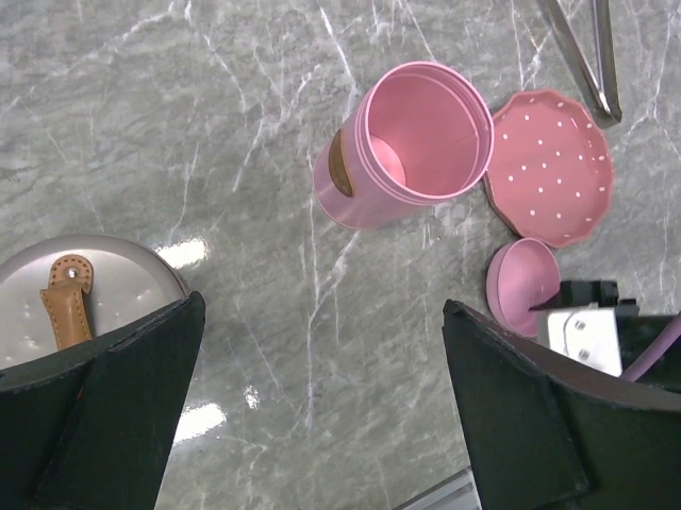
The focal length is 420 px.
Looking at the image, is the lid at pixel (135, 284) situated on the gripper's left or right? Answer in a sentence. In the photo, the lid at pixel (135, 284) is found to the left of the gripper.
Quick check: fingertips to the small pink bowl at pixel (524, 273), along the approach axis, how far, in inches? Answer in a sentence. The forward offset of the small pink bowl at pixel (524, 273) from the gripper's fingertips along the gripper's axis is 8.8 inches.
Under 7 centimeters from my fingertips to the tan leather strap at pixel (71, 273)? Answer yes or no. no
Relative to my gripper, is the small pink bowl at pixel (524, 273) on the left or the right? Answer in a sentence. The side of the gripper that the small pink bowl at pixel (524, 273) is on is the right.
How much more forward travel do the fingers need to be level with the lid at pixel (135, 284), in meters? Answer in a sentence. The lid at pixel (135, 284) lies ahead of the gripper tips, along the gripper axis, by 0.053 meters.
